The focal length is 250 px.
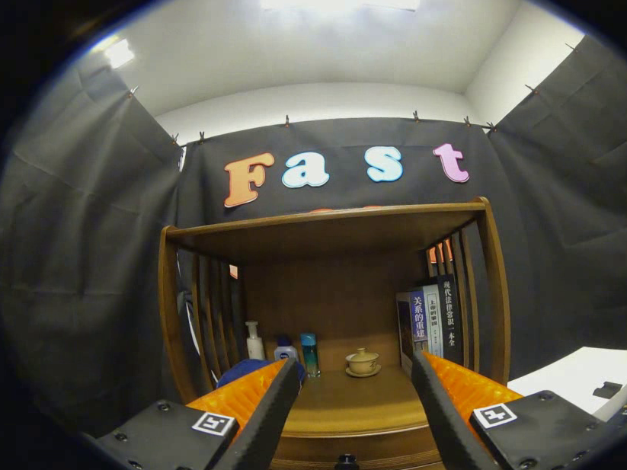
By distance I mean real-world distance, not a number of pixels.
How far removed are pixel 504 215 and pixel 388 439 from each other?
1541 mm

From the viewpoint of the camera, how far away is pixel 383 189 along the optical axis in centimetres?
138.0

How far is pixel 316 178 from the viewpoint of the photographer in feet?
4.762

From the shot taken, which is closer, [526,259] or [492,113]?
[526,259]

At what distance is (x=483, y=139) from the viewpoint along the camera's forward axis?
5.002 ft

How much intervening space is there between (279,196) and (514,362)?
5.837 ft

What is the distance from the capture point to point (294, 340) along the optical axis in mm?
723

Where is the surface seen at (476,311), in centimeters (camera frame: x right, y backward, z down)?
(33.5, -41.5, 17.9)

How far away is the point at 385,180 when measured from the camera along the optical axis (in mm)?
1404

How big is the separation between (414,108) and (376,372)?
2791 mm

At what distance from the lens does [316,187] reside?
1427 millimetres

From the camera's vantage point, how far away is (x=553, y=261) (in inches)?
35.12

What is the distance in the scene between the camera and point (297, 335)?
727 mm

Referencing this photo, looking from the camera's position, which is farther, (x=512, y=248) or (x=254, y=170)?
(x=254, y=170)

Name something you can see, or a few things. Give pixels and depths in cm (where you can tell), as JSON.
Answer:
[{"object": "white pump bottle", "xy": [254, 341], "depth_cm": 67.6}, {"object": "white table", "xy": [577, 374]}, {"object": "small dark round knob", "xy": [346, 460]}, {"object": "slim teal bottle", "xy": [309, 353], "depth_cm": 65.8}, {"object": "saucer", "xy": [363, 373], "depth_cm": 57.6}, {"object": "slatted cabinet", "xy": [490, 279], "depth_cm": 35.4}]

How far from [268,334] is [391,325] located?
0.397 metres

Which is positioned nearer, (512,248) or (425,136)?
(512,248)

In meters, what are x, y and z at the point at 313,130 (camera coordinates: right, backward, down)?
(-0.026, -1.641, -0.853)
